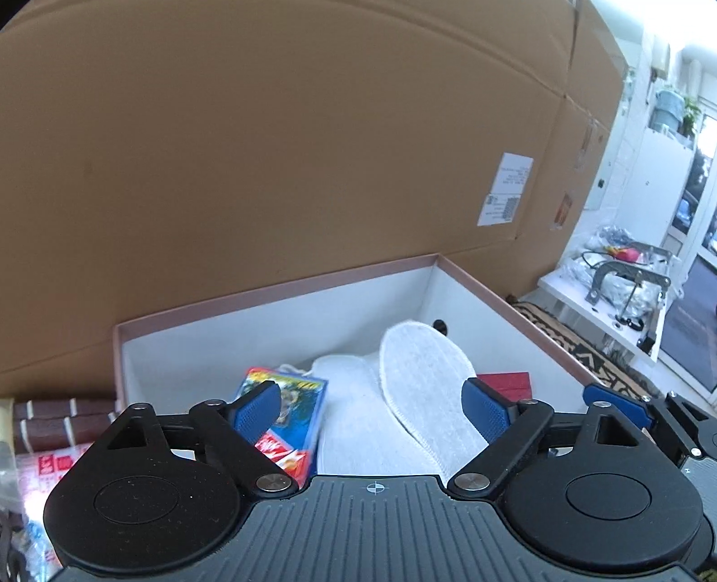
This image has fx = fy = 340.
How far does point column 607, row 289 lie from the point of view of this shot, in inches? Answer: approx. 21.5 inches
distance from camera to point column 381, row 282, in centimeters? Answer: approx. 30.8 centimeters
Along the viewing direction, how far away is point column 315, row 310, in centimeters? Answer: approx. 27.8 centimeters
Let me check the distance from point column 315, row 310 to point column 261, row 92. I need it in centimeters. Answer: approx. 17.5 centimeters
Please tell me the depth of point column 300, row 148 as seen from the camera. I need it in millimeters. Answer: approx. 197 millimeters
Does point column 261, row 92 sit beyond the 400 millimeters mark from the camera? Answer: no
